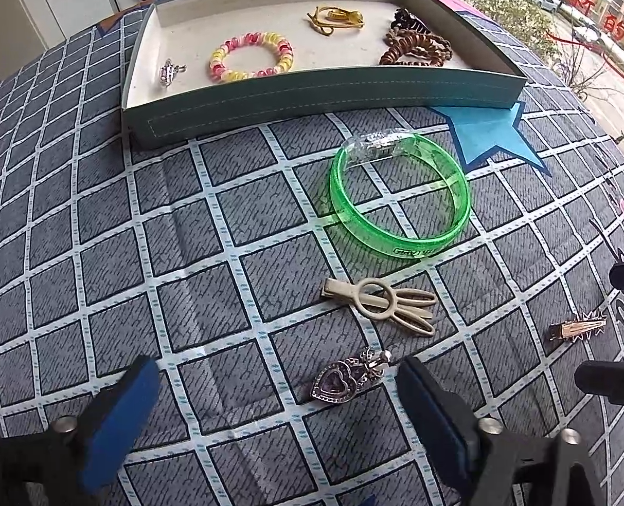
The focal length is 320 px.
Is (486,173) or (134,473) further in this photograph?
(486,173)

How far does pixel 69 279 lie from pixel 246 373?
11.3 centimetres

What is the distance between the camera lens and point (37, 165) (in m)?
0.17

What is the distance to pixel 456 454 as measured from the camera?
2.44 inches

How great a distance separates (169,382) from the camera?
120 millimetres

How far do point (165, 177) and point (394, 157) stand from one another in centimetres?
13.3

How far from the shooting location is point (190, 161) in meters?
0.17

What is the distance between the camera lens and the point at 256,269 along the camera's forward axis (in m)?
0.14

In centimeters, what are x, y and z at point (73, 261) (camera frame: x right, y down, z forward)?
(-13.3, 0.3, 14.1)

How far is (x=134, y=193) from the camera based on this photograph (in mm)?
160

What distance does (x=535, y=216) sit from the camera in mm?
168

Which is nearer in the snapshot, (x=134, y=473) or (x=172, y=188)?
(x=134, y=473)

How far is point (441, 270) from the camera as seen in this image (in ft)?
0.49

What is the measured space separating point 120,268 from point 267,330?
0.08 meters

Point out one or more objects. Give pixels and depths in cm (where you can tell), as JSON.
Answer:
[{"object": "bead bracelet", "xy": [250, 56]}, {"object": "beige clip", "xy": [381, 305], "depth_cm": 13.7}, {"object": "teal tray", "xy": [324, 95], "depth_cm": 17.5}, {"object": "green bangle", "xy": [399, 195]}, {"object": "silver heart-stone charm", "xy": [345, 377], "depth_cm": 12.5}]

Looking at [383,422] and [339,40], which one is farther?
[339,40]

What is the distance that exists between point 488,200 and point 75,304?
0.790 feet

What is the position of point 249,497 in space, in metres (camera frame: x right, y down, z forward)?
(-0.023, 0.102, 0.102)
